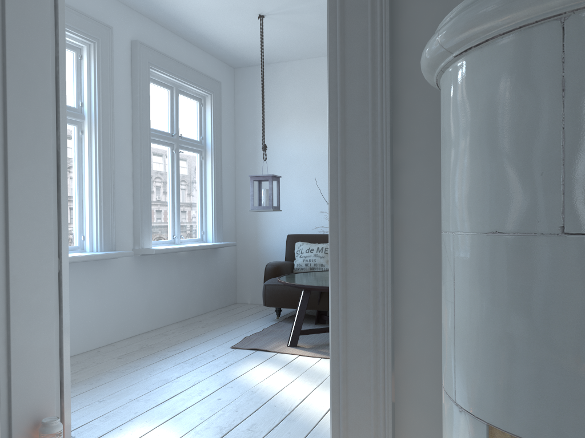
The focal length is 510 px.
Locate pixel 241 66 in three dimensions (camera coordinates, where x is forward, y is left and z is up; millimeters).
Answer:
(5974, 596, 1912)

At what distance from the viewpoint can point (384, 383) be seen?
1372 mm

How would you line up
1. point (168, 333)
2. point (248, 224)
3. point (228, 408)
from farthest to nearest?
1. point (248, 224)
2. point (168, 333)
3. point (228, 408)

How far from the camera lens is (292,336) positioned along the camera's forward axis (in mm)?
3920

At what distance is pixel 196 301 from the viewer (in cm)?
526

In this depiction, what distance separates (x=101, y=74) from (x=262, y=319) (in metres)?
2.66

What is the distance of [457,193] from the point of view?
3.02ft

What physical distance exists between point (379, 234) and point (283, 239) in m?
4.49

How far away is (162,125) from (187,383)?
2717 millimetres

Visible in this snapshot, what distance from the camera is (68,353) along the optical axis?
221 cm

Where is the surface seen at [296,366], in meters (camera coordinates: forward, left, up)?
(3.40, -0.02, -0.93)

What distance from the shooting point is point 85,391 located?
9.59 ft

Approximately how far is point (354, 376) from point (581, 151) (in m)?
0.90

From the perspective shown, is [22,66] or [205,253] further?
[205,253]

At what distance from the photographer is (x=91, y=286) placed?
3.89 m

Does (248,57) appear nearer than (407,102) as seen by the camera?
No

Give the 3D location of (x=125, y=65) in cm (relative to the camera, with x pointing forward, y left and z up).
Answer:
(426, 140, 137)

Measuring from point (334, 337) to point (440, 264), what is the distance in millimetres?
357

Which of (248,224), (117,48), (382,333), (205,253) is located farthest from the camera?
(248,224)

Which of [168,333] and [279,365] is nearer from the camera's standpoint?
[279,365]

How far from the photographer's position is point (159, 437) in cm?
229

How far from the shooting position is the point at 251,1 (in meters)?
4.22

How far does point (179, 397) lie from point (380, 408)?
1.73 m
